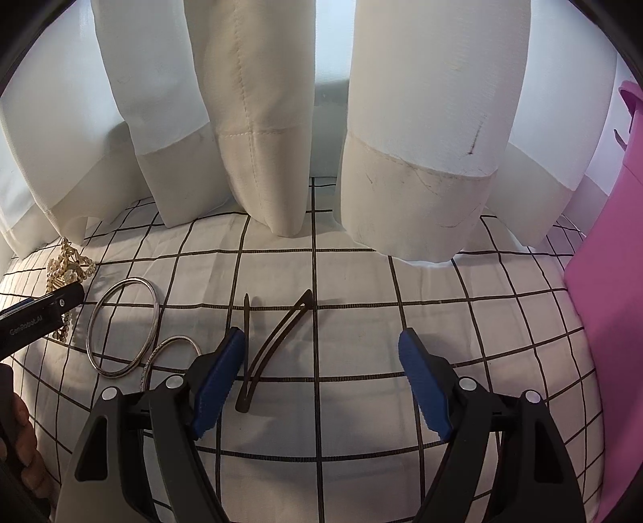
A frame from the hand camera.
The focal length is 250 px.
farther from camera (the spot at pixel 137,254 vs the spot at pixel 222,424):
the spot at pixel 137,254
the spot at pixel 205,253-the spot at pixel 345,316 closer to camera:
the spot at pixel 345,316
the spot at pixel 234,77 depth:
84 mm
